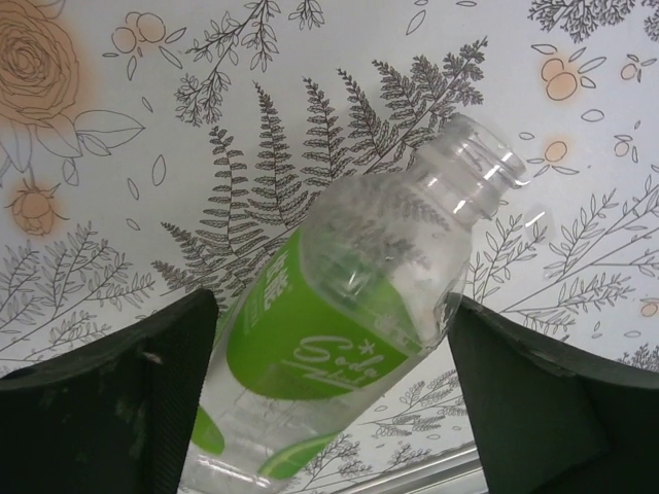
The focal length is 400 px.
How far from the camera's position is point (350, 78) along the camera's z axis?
0.480 feet

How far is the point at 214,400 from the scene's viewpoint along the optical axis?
0.121 meters

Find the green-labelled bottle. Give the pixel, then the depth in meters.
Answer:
(340, 309), 0.113 meters

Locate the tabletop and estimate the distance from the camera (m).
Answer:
[93,257], 0.172 m

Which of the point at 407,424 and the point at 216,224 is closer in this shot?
the point at 216,224

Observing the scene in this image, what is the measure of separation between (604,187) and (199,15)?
0.559 feet

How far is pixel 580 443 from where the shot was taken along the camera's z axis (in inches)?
2.75

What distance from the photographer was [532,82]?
0.148 m

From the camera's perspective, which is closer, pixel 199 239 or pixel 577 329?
pixel 199 239

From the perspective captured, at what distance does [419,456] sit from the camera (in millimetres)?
225

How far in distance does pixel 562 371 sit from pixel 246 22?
13.9 cm

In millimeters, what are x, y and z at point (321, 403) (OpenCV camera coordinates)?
(-1, 48, 123)

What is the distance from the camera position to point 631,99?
5.97 inches

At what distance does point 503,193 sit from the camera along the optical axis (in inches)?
6.39

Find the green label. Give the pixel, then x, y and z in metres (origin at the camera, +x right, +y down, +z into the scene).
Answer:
(300,350), at (-0.007, 0.030, 0.116)

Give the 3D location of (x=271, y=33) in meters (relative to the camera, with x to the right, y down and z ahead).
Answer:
(-0.019, -0.075, 0.140)

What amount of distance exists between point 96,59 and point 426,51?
0.386 feet

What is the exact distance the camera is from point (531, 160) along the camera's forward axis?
16.0cm

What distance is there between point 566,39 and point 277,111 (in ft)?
0.352

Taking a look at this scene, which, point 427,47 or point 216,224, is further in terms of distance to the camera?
point 216,224
